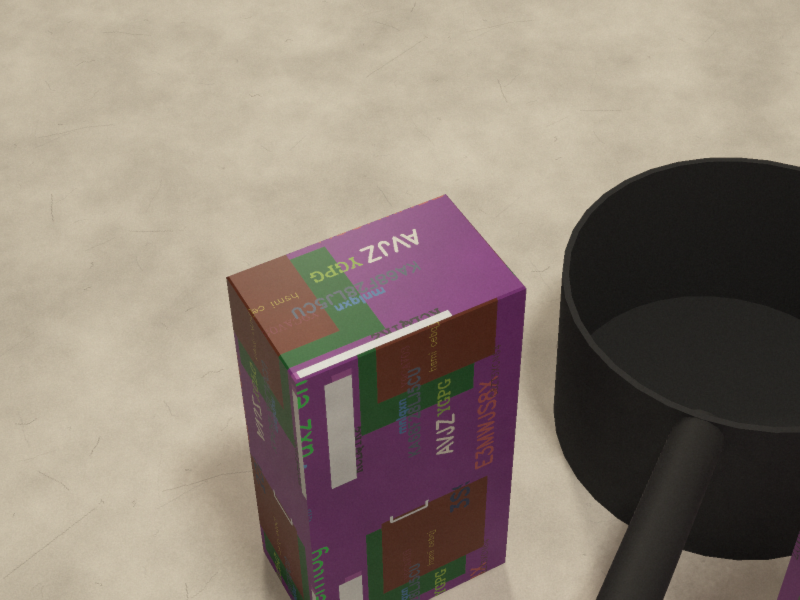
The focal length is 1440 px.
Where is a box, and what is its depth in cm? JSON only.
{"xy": [382, 405], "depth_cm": 52.4}
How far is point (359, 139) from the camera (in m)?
0.856
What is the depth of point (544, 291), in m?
0.767
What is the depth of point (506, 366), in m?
0.547
